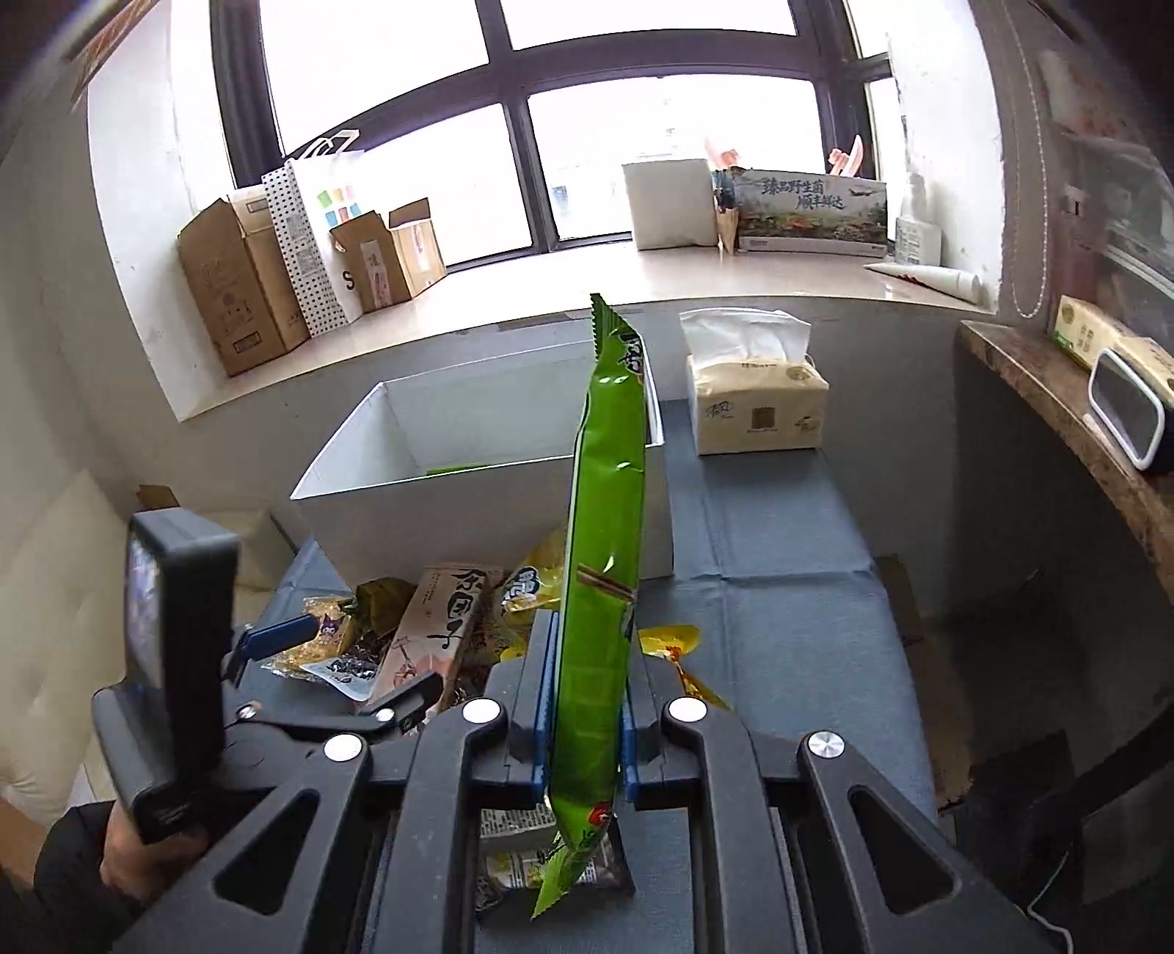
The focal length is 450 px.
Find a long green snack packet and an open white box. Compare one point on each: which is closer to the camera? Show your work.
Long green snack packet: pixel (599, 557), depth ≈ 8.7 cm
Open white box: pixel (483, 505), depth ≈ 30.0 cm
Comparison: 8.7 < 30.0
Closer to the camera: long green snack packet
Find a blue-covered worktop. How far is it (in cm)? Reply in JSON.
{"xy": [793, 587], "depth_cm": 30.7}
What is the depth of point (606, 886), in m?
0.170
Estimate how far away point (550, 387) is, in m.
0.455
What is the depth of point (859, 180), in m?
0.517
